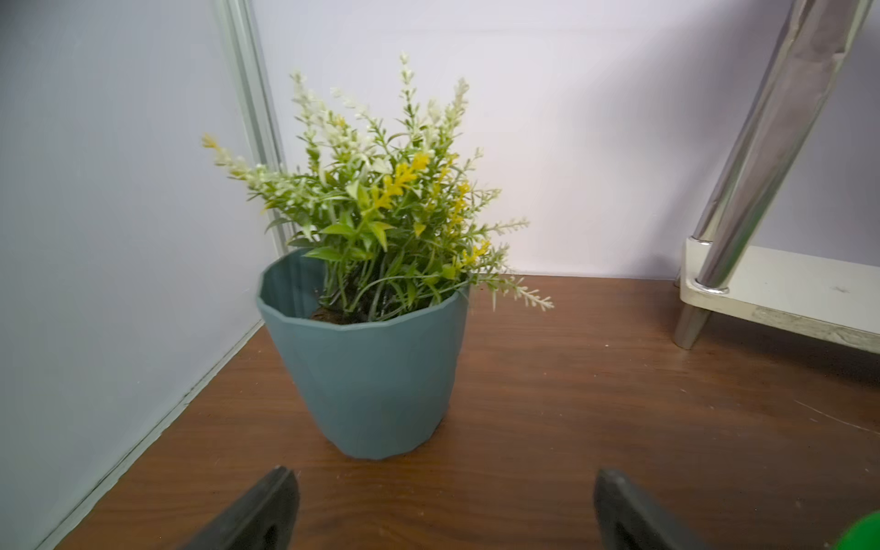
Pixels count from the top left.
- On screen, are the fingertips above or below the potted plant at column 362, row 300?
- Below.
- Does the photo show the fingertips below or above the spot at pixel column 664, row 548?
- Above.
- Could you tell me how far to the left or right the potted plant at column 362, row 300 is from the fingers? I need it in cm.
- 4.3 centimetres left.
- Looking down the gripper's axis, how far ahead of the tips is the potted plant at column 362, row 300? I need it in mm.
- Approx. 88 millimetres.
